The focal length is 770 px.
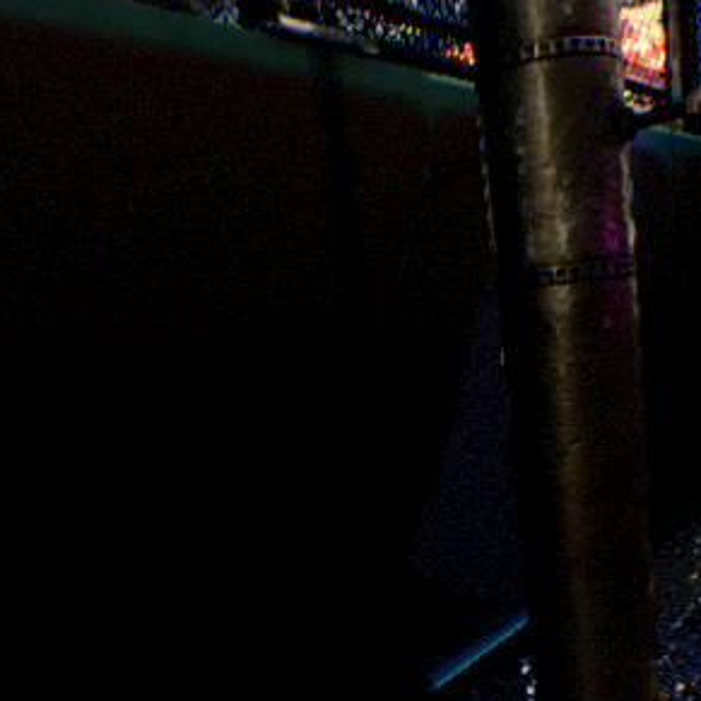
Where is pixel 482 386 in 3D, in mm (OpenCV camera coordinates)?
(344, 102, 1933)

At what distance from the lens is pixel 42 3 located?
1.25m

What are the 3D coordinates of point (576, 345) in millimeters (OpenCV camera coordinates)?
(318, -1, 1055)

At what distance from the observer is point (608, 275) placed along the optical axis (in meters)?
1.06

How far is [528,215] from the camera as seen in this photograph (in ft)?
3.51

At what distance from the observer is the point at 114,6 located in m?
1.33

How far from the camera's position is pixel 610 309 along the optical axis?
3.47ft

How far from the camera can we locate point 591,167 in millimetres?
1049

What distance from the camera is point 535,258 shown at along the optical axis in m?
1.07

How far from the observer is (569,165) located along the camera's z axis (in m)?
1.05

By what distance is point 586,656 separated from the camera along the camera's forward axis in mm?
1076
